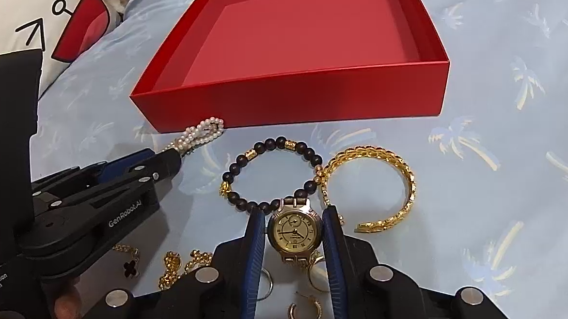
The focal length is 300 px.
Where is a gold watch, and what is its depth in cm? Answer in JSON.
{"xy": [293, 225], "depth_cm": 11.4}
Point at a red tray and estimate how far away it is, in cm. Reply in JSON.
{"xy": [331, 36], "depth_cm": 28.7}
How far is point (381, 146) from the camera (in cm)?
19.7
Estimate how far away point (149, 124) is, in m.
0.268
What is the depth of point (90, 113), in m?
0.315
